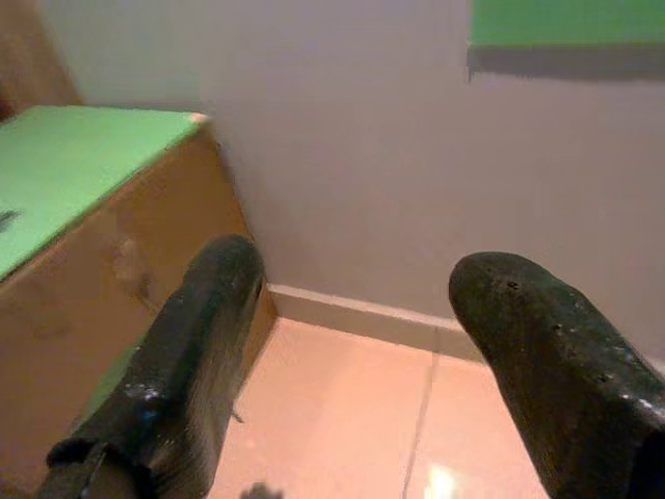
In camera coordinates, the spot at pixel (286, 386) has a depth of 84.1 centimeters.
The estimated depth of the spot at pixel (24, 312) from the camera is 42.2 centimeters.
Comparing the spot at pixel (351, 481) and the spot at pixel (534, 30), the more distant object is the spot at pixel (351, 481).
